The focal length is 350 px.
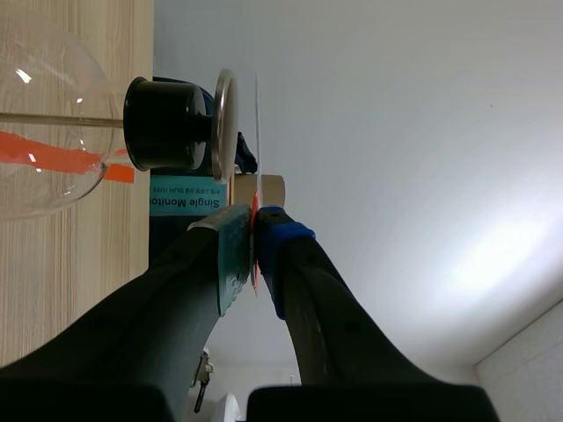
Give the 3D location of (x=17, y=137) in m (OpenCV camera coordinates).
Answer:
(-0.181, -0.048, 0.227)

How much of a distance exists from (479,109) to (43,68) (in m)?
1.017

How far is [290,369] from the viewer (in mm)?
2406

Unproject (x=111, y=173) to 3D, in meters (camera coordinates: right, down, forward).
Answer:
(-0.191, -0.038, 0.371)

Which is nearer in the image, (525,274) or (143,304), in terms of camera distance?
(143,304)

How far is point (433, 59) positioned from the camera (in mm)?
855

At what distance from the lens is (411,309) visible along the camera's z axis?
1.782 meters

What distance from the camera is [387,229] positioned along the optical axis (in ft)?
4.345

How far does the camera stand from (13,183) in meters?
0.231

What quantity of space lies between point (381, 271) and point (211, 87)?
106.6 centimetres

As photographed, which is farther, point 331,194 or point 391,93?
point 331,194

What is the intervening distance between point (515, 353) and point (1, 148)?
2521 millimetres

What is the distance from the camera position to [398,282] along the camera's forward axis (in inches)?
63.04

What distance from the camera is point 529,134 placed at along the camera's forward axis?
39.53 inches

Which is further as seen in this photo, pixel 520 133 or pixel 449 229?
pixel 449 229

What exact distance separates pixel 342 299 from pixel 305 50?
2.854 ft

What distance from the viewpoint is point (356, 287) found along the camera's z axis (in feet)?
5.381

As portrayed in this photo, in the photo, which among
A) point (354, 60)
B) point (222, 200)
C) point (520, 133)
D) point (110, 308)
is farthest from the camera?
point (520, 133)

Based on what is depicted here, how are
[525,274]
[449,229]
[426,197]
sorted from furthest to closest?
1. [525,274]
2. [449,229]
3. [426,197]

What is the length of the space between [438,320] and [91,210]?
76.92 inches

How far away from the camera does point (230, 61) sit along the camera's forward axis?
0.859m

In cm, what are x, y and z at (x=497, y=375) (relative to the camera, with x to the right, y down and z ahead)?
(133.7, 106.1, 215.3)

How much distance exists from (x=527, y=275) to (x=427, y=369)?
3.818 feet
